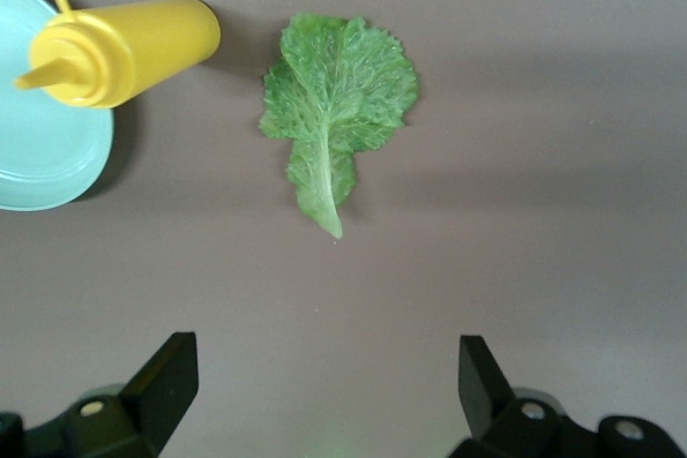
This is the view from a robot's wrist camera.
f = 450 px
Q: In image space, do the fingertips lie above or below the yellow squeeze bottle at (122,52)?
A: Below
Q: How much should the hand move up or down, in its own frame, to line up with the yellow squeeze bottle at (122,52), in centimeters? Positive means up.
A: +11.6
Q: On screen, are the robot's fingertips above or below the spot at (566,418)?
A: Above
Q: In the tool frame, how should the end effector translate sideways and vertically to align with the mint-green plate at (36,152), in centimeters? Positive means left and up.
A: (+26.8, +6.0)
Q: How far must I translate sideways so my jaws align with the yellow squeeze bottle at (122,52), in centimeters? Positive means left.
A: +10.5
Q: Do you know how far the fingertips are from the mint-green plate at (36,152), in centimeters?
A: 35.8
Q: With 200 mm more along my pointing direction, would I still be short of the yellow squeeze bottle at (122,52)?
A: No
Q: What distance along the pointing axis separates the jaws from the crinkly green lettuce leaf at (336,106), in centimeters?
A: 19.2
